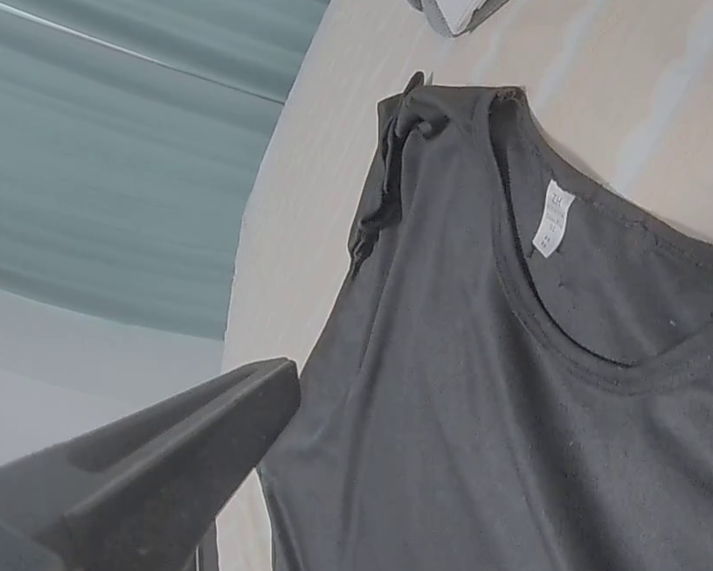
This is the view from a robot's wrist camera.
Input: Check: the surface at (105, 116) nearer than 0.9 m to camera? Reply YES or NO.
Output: NO.
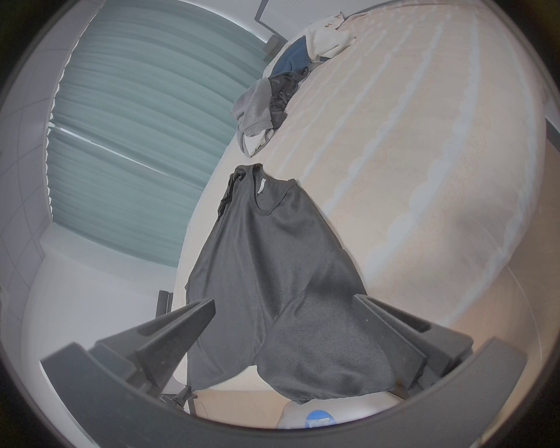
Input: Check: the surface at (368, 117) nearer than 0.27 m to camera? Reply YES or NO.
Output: YES.
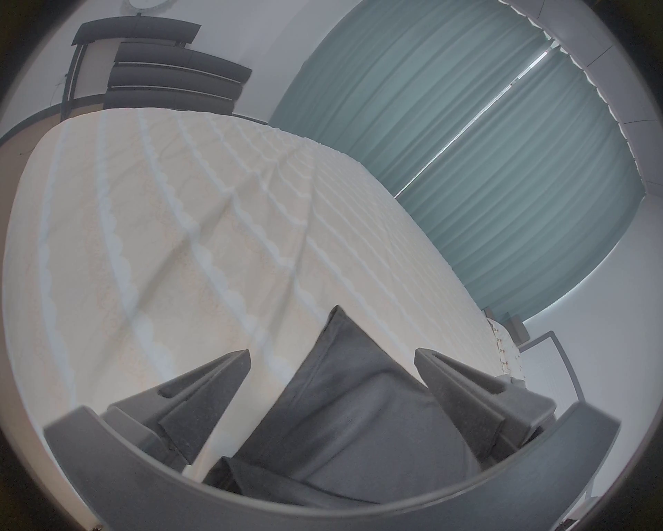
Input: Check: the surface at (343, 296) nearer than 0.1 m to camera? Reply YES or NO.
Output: NO.
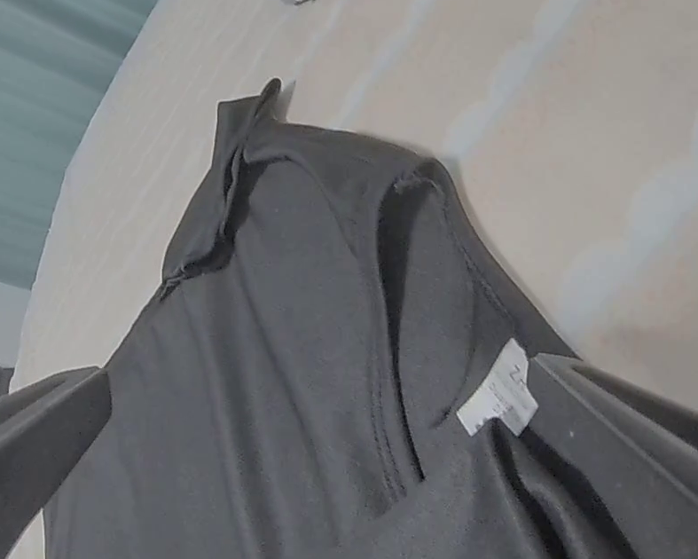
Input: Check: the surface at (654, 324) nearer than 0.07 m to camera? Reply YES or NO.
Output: NO.
